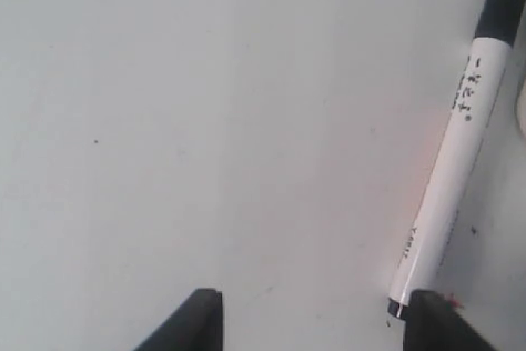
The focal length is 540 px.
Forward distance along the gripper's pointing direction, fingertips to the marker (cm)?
7.6 cm ahead.
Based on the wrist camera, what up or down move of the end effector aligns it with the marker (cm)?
It's 1.3 cm up.
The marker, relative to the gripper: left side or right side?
For the marker, it's right.
